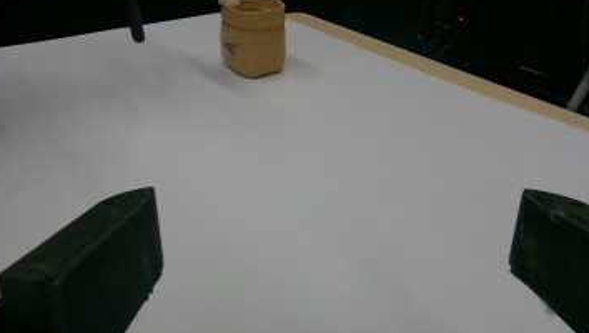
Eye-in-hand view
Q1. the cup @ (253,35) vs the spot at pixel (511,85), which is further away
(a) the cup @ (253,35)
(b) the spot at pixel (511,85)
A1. (b)

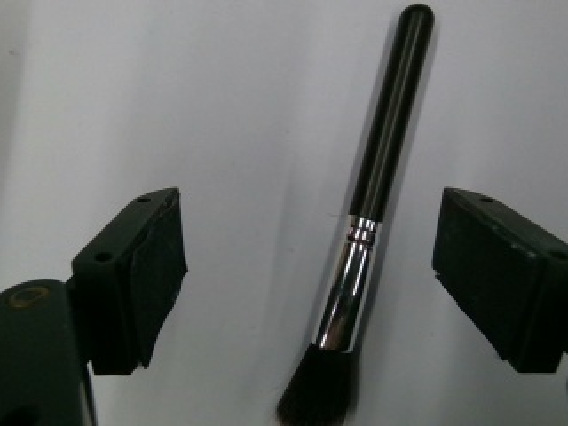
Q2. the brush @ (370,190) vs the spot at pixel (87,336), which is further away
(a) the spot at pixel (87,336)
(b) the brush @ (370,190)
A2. (b)

